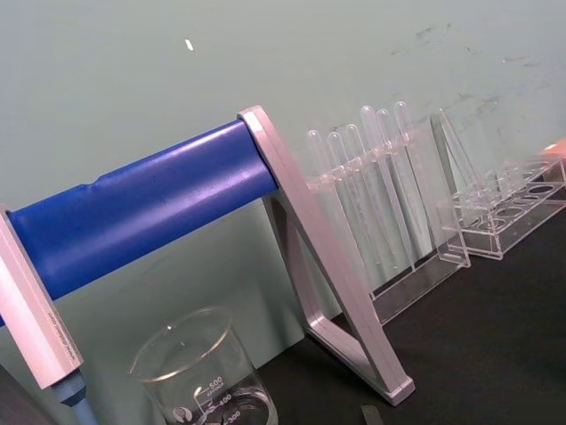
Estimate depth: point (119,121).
384 mm.

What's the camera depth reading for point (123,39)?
375 mm.

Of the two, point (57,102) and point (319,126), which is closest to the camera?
Point (57,102).

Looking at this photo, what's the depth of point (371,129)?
470 mm.

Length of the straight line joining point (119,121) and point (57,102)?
61 mm.

